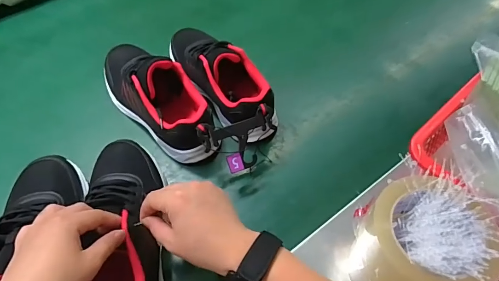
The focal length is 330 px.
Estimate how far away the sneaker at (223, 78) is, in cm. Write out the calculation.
Opposite edges: (183, 28), (268, 137)
Real size across the view ≈ 21.5 cm
Size in pixels = √((268 − 183)² + (137 − 28)²) = 138 px
Depth = focal length × real size / size in pixels = 330 × 21.5 / 138 = 51.4 cm
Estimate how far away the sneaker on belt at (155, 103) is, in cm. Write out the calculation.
Opposite edges: (109, 50), (217, 151)
Real size across the view ≈ 22.2 cm
Size in pixels = √((217 − 109)² + (151 − 50)²) = 148 px
Depth = focal length × real size / size in pixels = 330 × 22.2 / 148 = 49.5 cm
